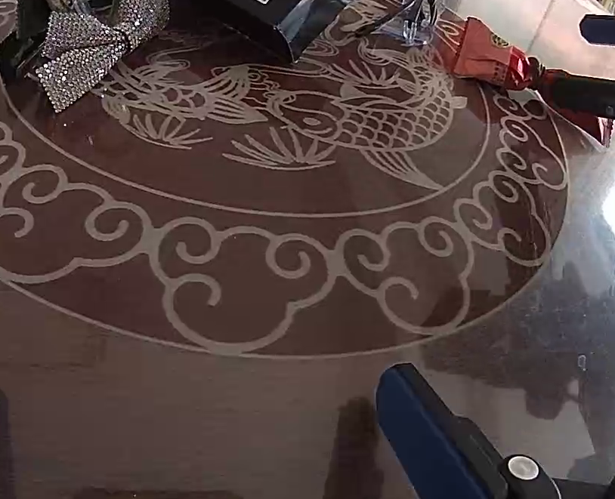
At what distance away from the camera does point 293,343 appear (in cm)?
13.2

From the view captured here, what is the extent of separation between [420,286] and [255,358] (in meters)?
0.063

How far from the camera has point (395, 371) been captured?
11.4cm

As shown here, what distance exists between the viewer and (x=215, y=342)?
0.412 feet

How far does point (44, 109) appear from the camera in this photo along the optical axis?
159mm

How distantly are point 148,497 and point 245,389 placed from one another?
39 mm

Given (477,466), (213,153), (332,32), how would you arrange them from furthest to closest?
(332,32) > (213,153) > (477,466)

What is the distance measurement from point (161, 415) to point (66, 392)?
0.026 metres

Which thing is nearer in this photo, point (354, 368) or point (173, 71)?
point (354, 368)

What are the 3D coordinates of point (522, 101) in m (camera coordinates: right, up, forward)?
(0.140, 0.087, 0.259)

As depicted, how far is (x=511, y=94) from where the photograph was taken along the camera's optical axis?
0.261 meters

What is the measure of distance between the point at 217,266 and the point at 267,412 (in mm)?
47

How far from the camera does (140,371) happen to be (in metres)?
0.115

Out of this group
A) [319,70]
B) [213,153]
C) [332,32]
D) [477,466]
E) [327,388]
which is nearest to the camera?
[477,466]

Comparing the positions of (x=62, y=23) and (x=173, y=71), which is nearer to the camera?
(x=62, y=23)

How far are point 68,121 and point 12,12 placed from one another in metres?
0.114

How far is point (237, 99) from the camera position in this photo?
0.617 ft

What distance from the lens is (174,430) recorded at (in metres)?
0.109

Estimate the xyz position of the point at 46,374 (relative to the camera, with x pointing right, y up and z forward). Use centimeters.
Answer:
(-6.7, -3.5, 10.6)

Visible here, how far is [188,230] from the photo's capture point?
0.144 meters

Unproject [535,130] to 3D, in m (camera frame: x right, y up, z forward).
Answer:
(0.138, 0.065, 0.244)

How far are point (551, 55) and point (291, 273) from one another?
336 mm
